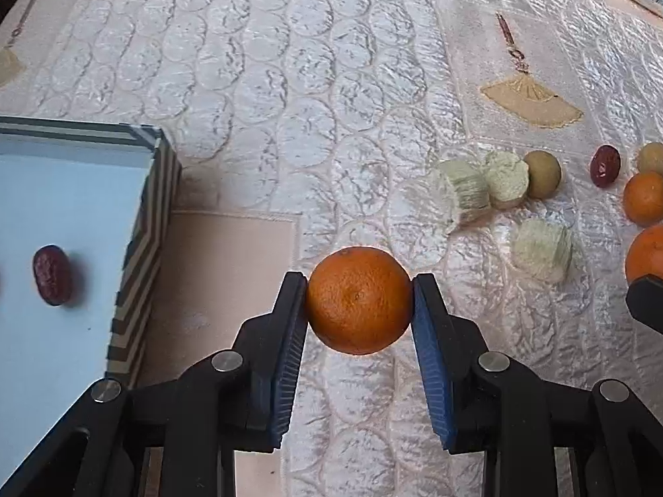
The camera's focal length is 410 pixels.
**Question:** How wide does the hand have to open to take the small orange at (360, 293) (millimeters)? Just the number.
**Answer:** 29

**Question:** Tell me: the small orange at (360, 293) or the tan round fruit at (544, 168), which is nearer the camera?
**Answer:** small orange

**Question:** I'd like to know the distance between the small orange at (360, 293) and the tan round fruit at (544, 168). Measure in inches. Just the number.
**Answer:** 5.4

